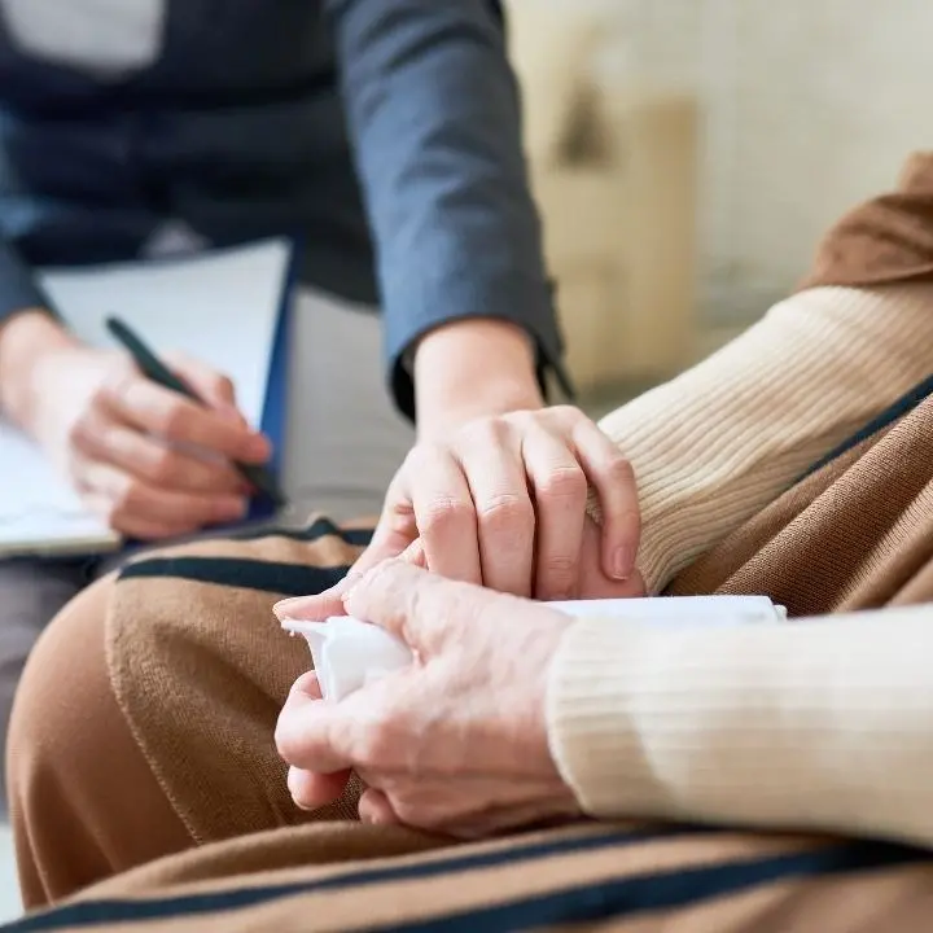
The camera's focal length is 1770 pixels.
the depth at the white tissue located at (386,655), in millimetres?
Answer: Somewhere near 583 mm.
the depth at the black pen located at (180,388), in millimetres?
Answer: Somewhere near 842 mm.
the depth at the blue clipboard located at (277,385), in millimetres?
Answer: Somewhere near 885 mm.
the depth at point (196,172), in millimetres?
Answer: Somewhere near 998 mm.
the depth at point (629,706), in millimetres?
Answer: Somewhere near 543 mm.
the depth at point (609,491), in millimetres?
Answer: Somewhere near 638 mm.
